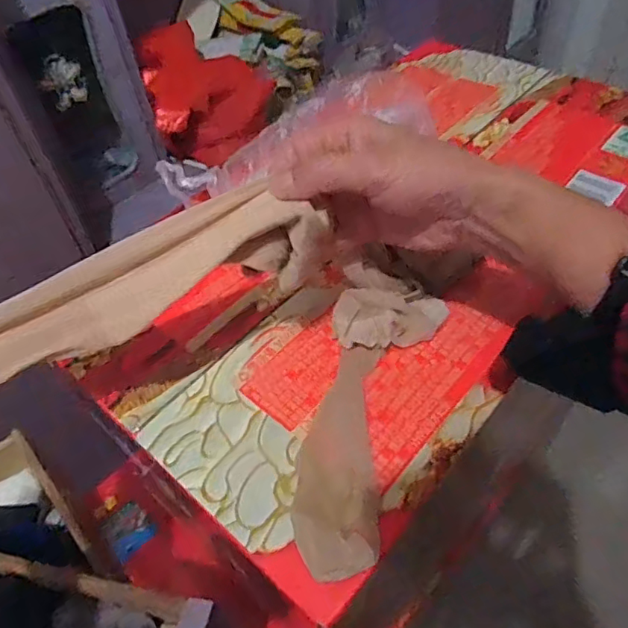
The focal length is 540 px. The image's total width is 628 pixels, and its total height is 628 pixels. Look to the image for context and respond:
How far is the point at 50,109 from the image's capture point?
100.0 cm

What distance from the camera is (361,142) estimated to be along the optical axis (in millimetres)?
302

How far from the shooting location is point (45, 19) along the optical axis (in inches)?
36.05

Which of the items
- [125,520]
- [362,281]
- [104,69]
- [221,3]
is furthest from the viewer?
[221,3]

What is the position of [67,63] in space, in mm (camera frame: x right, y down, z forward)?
(-446, -454, 983)

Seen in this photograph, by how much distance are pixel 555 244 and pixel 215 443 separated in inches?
9.31

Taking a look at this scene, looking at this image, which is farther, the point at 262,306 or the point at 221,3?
the point at 221,3

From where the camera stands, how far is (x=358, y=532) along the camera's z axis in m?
0.300

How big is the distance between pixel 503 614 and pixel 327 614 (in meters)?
1.062

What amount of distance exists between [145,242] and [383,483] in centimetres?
20.0

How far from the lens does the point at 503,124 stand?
575mm

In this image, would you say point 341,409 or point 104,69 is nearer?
point 341,409

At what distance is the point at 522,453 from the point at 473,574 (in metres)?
0.281

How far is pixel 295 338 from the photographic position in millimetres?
405

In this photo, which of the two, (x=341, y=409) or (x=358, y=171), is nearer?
(x=358, y=171)

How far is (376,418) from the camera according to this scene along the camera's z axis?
1.166 feet

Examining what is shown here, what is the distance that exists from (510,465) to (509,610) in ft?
0.973

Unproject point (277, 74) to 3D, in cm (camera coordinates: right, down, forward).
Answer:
(-9.5, -61.4, 139.4)

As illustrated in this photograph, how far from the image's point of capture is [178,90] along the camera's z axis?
1.178 meters

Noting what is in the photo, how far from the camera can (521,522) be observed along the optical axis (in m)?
1.190

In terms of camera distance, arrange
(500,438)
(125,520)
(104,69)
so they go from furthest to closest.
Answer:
(500,438)
(104,69)
(125,520)

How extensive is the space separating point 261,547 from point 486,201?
0.228m

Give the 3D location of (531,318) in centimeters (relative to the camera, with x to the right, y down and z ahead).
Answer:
(12.4, 0.3, 31.0)
